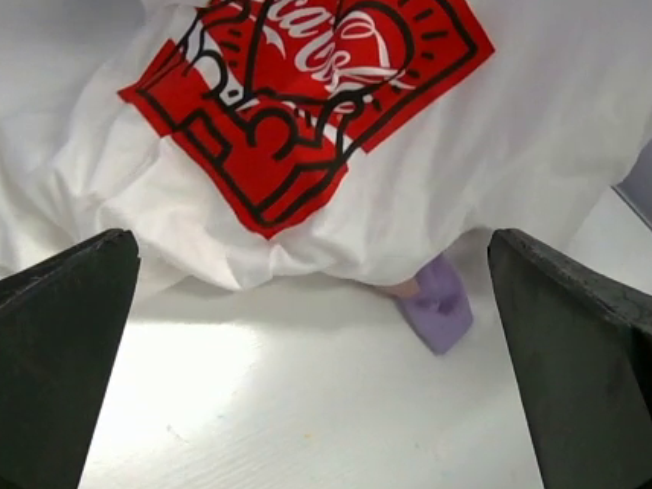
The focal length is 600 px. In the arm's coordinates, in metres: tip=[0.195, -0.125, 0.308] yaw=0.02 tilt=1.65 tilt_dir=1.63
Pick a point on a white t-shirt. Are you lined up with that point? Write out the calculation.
White t-shirt: pixel (454, 25)
Spot straight below the gripper: below the image
Gap right in the image ≈ 0.142 m
Gap up in the image ≈ 0.315 m
Image right, in the arm's axes = (cos(yaw), sin(yaw)) = (cos(0.02), sin(0.02)) = (1.000, 0.020)
Image up, in the arm's axes = (-sin(yaw), cos(yaw)) = (-0.020, 1.000)
Move = gap right × image right + gap up × image up = 0.142 × (1.000, 0.020) + 0.315 × (-0.020, 1.000) = (0.136, 0.318) m
New position = tip + move = (0.195, -0.125) + (0.136, 0.318) = (0.331, 0.193) m
Distance to move = √(0.136² + 0.318²) = 0.346 m
Lined up (within 0.02 m)? 0.346 ≥ 0.02, so no
